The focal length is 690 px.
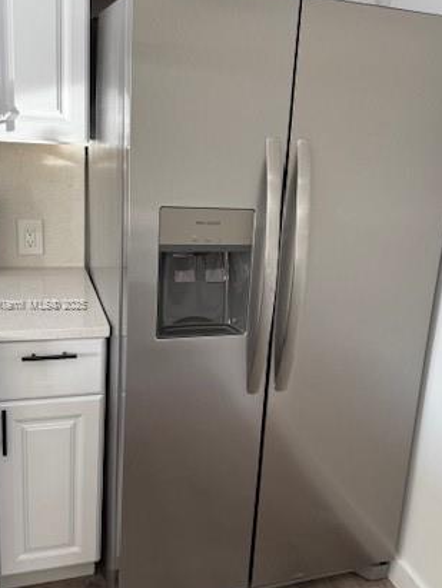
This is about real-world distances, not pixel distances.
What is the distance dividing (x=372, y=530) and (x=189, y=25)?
63.3 inches

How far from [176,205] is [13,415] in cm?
75

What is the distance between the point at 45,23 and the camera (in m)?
1.91

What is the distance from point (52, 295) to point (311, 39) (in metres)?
1.07

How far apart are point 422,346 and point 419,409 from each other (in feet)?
0.74

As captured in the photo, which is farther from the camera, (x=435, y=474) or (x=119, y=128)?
(x=435, y=474)

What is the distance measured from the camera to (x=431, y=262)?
198 centimetres

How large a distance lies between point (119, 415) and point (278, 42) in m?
1.03

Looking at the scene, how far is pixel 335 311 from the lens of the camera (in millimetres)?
1914

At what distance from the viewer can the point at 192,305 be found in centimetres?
184

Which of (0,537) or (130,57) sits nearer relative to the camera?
(130,57)

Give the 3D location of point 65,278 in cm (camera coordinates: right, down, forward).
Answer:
(-52, -5, 237)

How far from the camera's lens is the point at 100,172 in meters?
2.06

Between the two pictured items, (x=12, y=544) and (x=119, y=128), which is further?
(x=12, y=544)

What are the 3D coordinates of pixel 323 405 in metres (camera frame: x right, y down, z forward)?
(0.30, 0.32, 1.99)

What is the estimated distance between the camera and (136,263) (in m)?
1.71

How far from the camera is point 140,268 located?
67.6 inches

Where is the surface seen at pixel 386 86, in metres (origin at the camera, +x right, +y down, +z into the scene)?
(0.43, -0.53, 1.77)

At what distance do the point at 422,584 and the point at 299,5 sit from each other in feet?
5.72

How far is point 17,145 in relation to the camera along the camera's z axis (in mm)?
2350

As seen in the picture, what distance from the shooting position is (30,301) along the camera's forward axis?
6.85 feet
